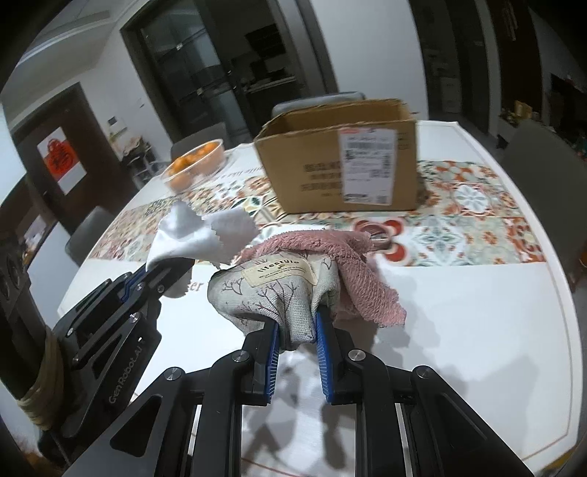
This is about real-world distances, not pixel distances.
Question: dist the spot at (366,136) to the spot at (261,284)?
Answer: It's about 23.7 cm.

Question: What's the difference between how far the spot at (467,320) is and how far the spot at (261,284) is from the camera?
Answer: Roughly 7.5 cm.

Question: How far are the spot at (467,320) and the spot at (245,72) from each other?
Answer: About 425.6 cm.

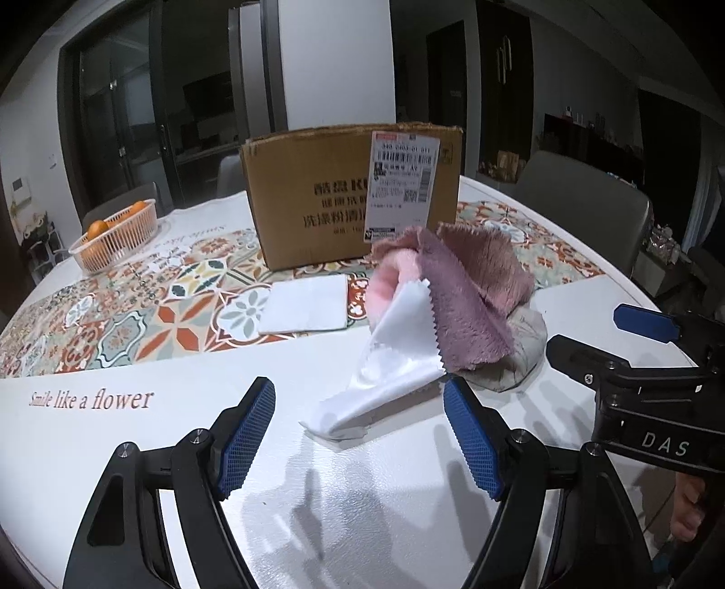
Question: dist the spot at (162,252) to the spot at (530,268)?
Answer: It's about 58.9 cm.

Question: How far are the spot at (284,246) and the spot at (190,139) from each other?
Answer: About 383.1 cm.

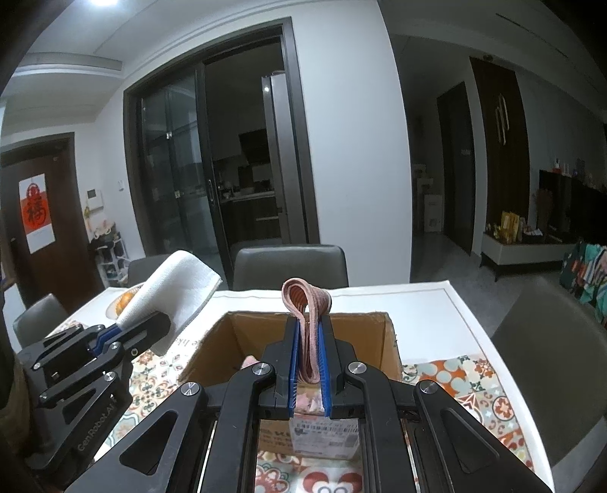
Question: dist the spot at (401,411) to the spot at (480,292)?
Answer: It's about 218.6 cm.

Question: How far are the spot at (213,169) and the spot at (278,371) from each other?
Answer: About 169.8 cm.

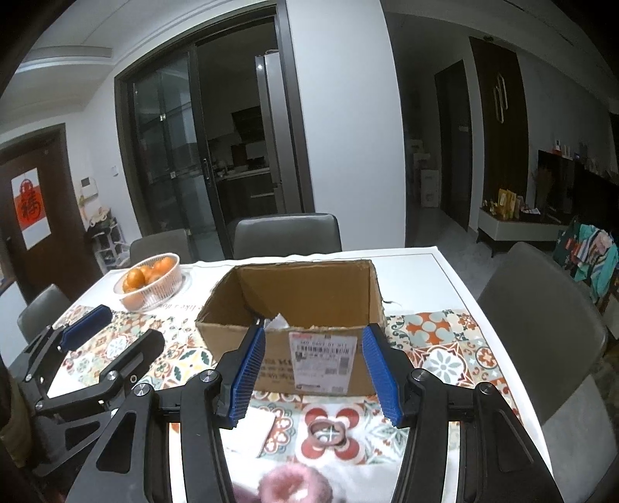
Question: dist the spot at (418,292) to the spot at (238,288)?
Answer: It's about 38.2 cm.

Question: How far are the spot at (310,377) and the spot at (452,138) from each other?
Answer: About 335.6 cm.

